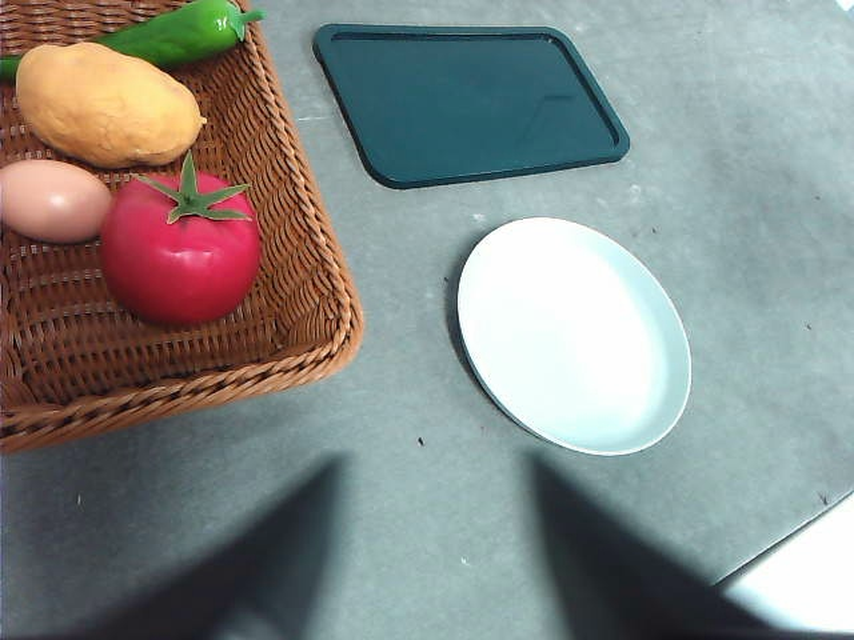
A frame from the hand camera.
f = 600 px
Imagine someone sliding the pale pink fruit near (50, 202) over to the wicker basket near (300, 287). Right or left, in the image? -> right
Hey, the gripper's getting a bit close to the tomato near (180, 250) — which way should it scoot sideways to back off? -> right
